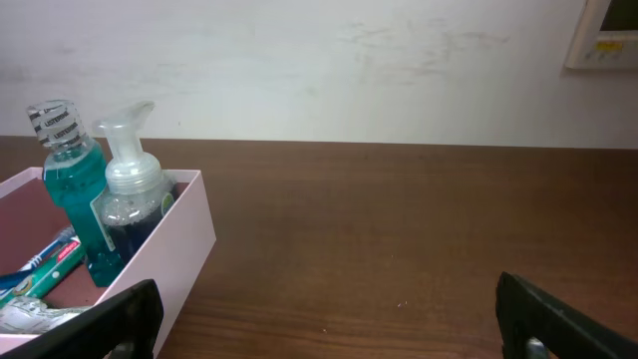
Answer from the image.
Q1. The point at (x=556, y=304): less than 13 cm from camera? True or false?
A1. true

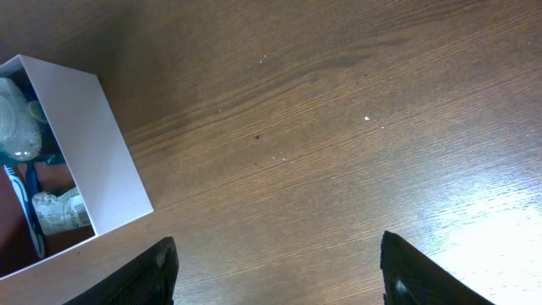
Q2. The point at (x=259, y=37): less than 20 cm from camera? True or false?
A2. false

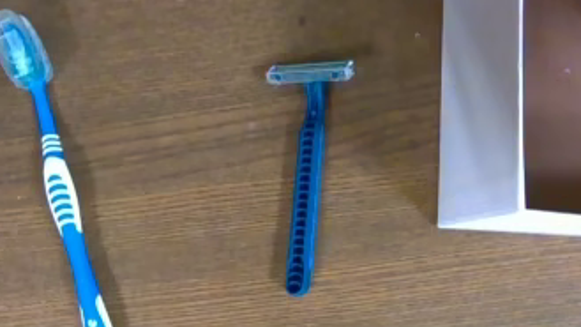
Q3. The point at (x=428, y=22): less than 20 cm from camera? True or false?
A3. false

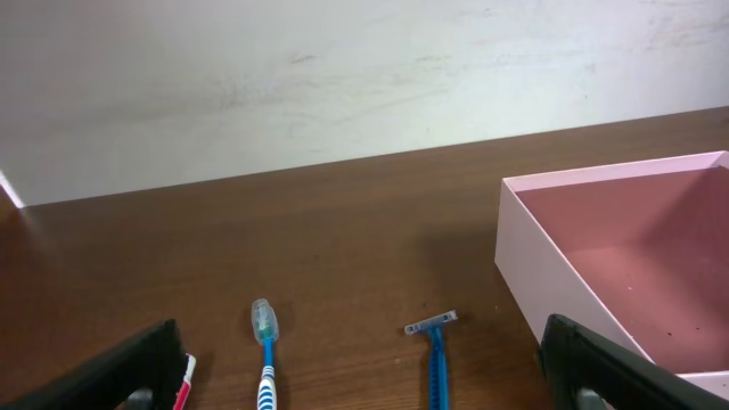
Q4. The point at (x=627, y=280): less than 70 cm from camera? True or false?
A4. true

